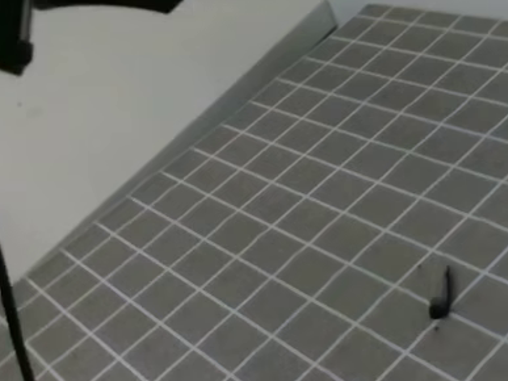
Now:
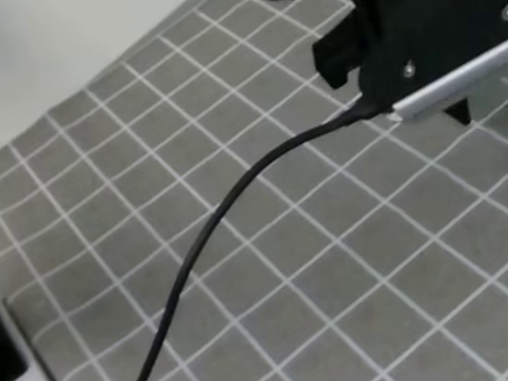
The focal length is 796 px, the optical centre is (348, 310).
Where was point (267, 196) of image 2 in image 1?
[205, 366]
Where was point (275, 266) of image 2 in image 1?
out of view
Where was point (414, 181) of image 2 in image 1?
[339, 343]
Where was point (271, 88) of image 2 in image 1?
[202, 265]
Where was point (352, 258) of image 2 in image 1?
out of view
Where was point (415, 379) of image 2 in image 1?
out of view
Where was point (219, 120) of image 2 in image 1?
[155, 298]
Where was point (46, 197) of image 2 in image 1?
out of view
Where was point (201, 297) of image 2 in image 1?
out of view
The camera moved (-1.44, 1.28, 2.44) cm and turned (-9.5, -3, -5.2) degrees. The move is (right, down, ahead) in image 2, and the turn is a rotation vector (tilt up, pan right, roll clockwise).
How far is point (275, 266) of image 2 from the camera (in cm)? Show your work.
Match in image 1: out of view, so can't triangulate
Depth ≈ 41.4 cm
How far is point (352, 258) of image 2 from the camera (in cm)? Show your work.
Match in image 1: out of view, so can't triangulate
Depth ≈ 40.4 cm
